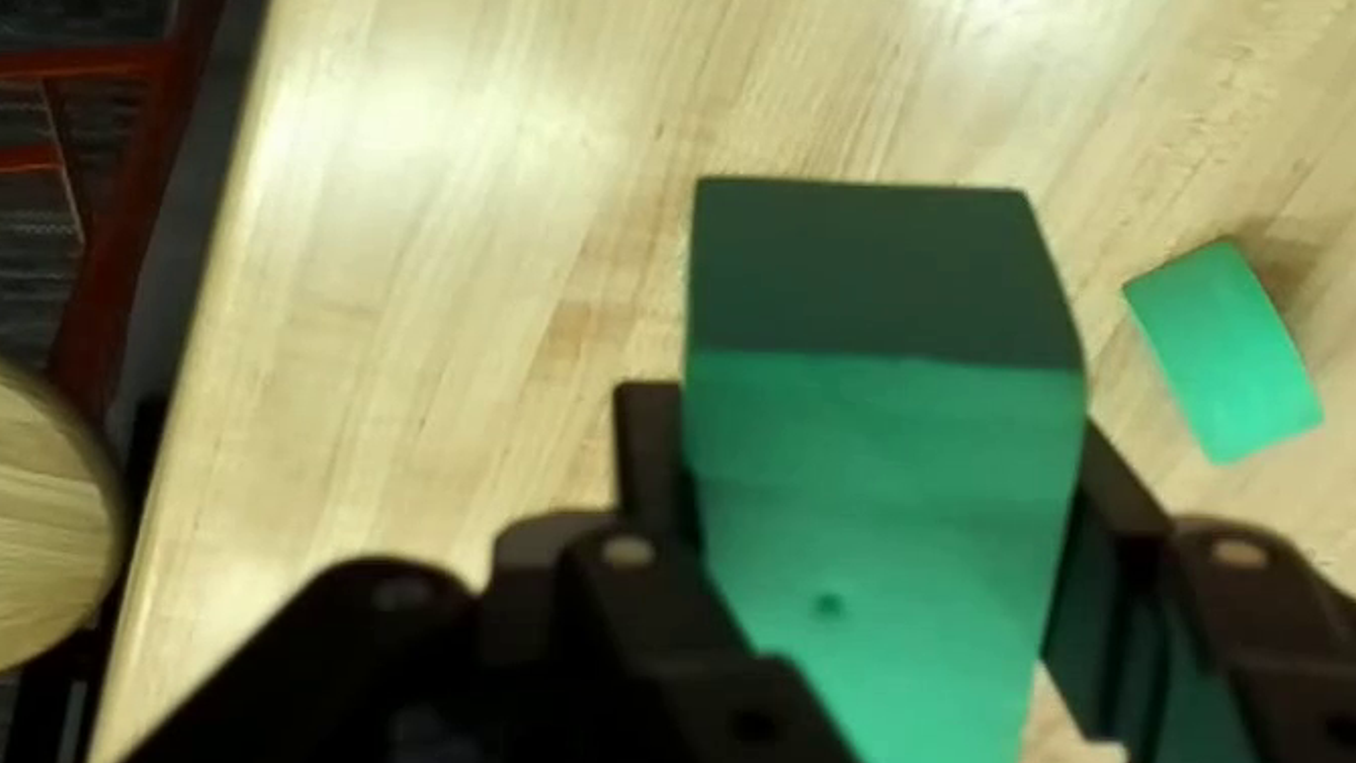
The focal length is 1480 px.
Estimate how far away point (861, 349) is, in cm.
14.2
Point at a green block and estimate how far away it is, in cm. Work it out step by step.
Position in the image: (881, 393)
Edges: (697, 494), (1067, 512)
Size in pixels = sqrt((1067 - 697)**2 + (512 - 494)**2) = 370 px
True size ~ 3.6 cm
Depth = focal length * true size / size in pixels = 1480 * 3.6 / 370 = 14.4 cm
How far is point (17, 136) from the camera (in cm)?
144.9
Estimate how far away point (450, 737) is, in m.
0.114
